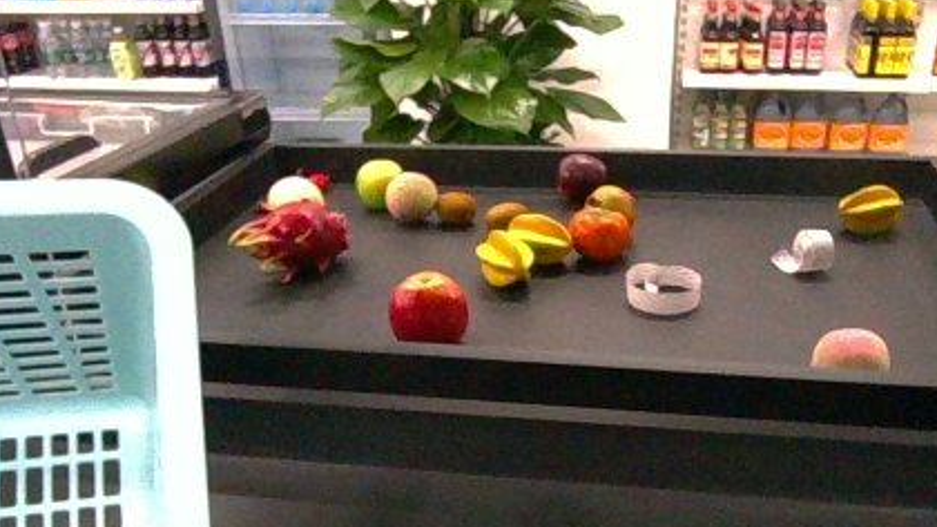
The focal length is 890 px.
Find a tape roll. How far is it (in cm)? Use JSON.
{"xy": [661, 286], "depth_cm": 116.7}
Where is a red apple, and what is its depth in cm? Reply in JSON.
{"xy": [427, 304], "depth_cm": 103.9}
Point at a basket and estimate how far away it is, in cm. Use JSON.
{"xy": [16, 385], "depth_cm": 48.1}
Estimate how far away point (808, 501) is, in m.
0.790
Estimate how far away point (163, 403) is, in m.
0.359
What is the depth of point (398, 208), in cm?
140.1
